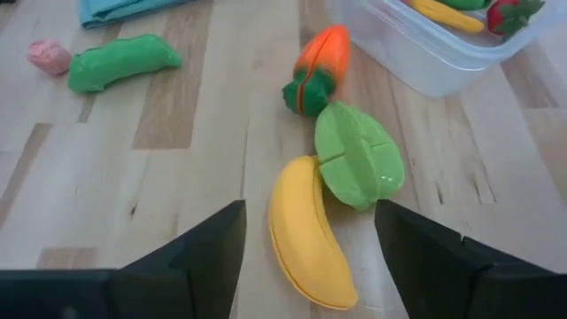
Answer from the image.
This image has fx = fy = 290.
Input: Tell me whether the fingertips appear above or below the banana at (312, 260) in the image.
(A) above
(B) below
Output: (A) above
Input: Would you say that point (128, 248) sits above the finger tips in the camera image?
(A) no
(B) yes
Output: (A) no
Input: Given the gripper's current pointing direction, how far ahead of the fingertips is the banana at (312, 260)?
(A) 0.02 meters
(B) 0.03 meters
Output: (B) 0.03 meters
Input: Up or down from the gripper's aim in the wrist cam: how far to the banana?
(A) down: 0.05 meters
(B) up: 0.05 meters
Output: (A) down: 0.05 meters
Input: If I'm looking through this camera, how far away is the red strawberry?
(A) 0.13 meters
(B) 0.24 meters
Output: (B) 0.24 meters
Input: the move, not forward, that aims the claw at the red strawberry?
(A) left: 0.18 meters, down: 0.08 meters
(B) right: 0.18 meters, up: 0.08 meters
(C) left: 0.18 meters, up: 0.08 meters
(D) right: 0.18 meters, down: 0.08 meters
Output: (B) right: 0.18 meters, up: 0.08 meters
